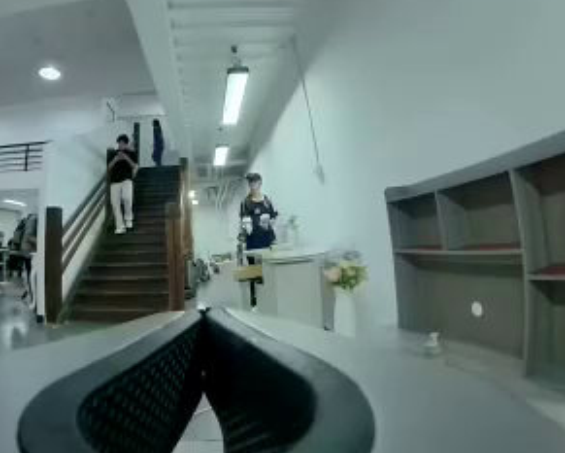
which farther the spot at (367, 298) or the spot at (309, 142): spot at (309, 142)
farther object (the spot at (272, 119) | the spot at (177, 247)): spot at (272, 119)
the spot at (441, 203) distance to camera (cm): 99
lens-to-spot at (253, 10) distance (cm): 190
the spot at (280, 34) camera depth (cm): 226
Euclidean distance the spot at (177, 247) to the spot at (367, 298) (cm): 187
